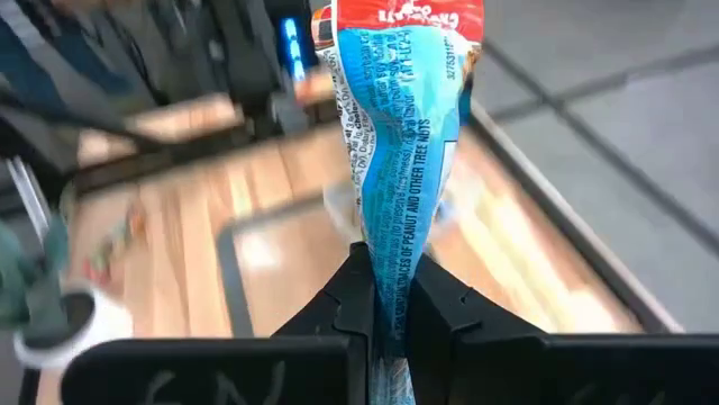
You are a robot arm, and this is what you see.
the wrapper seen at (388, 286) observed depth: 8.5 cm.
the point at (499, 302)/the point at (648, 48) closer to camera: The point at (499, 302).
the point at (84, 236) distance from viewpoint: 59.3 cm.
